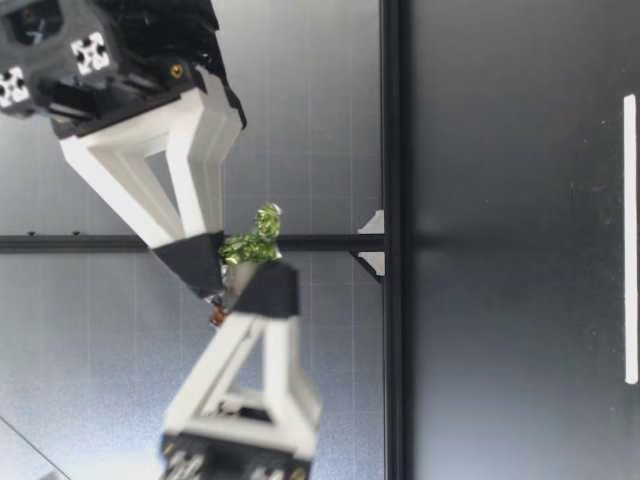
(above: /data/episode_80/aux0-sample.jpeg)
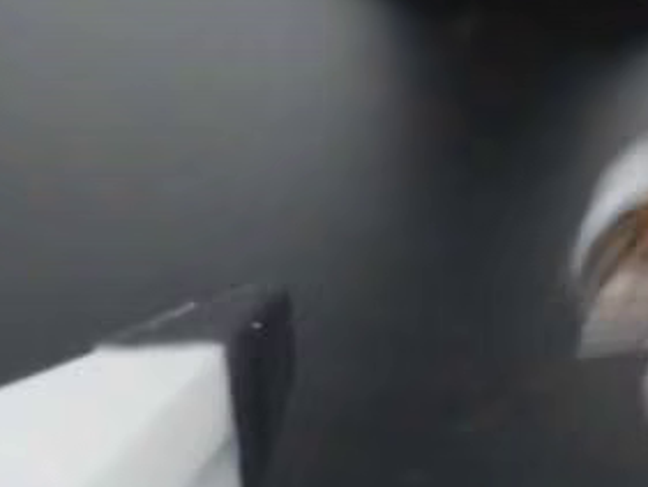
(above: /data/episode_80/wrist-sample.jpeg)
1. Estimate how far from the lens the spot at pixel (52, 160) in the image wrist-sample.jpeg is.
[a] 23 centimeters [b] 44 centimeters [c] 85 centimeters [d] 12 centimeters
[b]
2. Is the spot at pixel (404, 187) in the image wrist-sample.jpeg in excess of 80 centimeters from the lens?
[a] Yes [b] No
[b]
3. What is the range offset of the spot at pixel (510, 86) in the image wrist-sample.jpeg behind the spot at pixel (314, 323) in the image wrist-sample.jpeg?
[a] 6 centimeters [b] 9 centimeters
[b]
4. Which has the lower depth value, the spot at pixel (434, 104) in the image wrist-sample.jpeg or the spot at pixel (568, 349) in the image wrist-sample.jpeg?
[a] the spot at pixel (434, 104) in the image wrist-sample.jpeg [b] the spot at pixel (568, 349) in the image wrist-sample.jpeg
[b]
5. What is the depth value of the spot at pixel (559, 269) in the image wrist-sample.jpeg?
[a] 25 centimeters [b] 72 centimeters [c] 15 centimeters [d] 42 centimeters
[d]
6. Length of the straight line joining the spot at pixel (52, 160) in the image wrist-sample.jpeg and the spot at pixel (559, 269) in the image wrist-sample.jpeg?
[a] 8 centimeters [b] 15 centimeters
[b]
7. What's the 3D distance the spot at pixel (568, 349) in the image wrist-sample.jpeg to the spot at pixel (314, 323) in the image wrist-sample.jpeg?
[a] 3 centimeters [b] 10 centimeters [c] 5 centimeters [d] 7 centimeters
[d]
